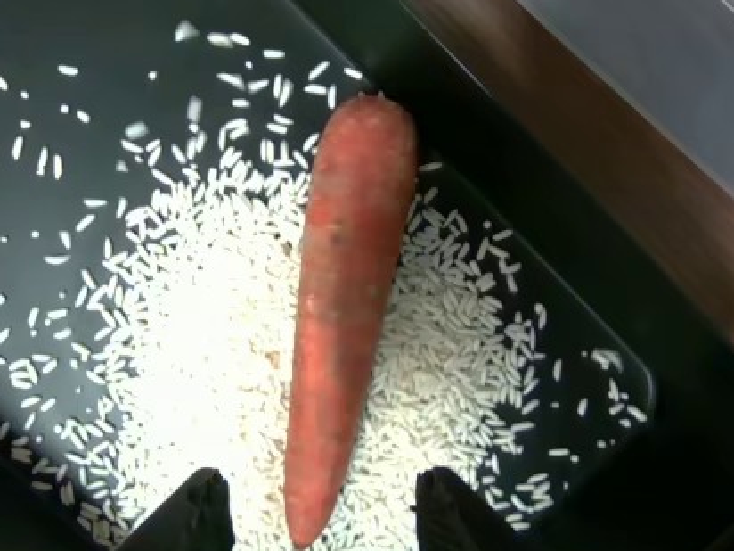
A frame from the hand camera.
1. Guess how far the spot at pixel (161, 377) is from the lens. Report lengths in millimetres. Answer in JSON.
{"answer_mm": 174}
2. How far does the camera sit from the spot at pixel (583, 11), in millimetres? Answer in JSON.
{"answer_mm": 177}
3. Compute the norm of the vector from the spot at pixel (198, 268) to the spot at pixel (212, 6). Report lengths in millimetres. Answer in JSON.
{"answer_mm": 76}
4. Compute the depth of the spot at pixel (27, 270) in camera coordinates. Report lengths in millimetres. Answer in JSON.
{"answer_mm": 169}
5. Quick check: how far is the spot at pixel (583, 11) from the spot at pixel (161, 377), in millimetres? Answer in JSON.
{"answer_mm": 167}
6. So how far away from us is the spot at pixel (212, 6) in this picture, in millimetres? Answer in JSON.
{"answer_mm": 166}
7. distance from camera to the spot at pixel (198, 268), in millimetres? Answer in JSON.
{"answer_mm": 172}
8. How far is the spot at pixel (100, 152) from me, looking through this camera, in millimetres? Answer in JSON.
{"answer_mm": 167}
